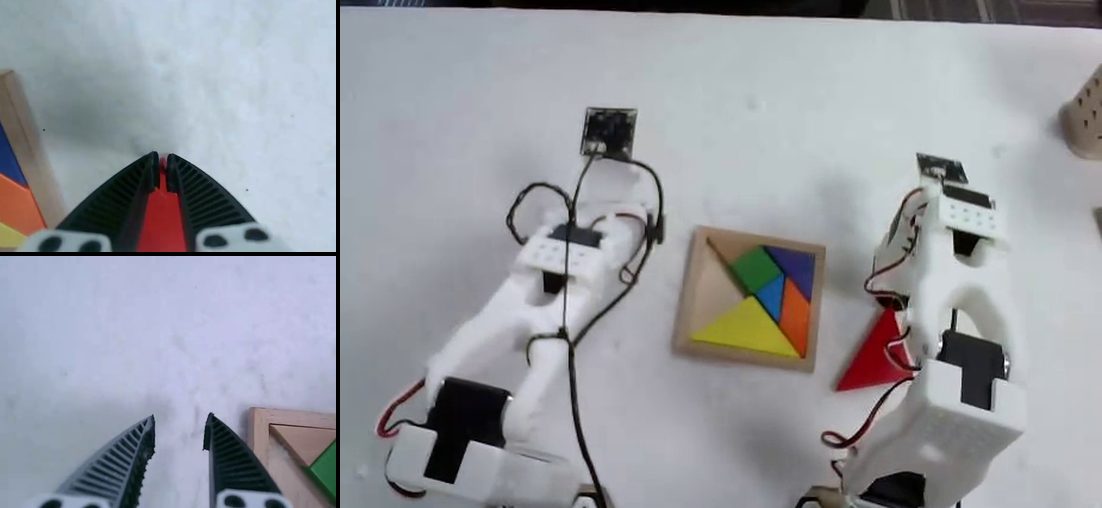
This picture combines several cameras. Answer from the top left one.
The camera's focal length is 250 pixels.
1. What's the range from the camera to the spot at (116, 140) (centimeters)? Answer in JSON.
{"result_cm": 12.6}
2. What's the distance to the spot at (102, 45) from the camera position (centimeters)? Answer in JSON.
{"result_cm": 10.4}
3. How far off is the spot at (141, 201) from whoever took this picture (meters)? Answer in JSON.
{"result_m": 0.102}
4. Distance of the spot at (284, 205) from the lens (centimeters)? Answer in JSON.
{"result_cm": 13.9}
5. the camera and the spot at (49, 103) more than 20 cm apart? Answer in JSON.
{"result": false}
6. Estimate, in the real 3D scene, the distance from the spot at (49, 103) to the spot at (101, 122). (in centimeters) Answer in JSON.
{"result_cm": 2.5}
